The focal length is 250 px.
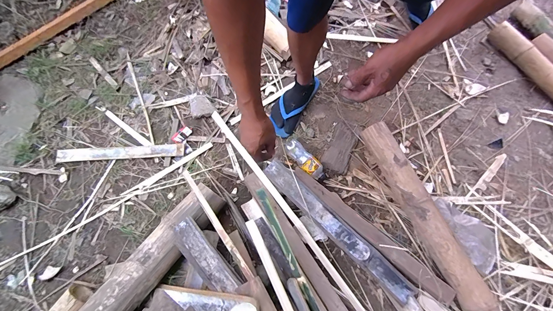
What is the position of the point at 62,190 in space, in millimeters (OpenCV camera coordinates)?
(-720, 117, 859)

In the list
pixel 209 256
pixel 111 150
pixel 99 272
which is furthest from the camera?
pixel 111 150

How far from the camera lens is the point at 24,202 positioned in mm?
834

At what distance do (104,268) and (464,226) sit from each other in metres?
1.162

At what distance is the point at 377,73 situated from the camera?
16.85 inches

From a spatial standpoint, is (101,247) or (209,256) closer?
(209,256)

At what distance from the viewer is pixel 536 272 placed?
2.534 ft

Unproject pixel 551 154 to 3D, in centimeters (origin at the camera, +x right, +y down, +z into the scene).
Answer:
(100.0, -0.2, 92.6)

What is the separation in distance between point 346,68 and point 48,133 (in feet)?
3.657

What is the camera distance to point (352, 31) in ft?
3.481

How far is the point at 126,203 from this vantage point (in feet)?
2.837

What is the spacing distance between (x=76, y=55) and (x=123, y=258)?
2.562 ft

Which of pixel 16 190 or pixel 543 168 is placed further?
pixel 543 168

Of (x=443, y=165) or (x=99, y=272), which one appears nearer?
(x=99, y=272)

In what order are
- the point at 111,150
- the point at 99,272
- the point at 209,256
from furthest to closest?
the point at 111,150, the point at 99,272, the point at 209,256

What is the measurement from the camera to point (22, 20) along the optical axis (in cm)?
103.2

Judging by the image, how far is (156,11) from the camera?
104.6 cm

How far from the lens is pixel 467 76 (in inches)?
40.12

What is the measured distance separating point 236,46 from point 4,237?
1.005 meters

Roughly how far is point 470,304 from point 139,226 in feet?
3.365

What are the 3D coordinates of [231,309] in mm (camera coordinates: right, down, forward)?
(-109, 373, 619)

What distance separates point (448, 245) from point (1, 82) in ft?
5.325

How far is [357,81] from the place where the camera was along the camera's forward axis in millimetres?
460
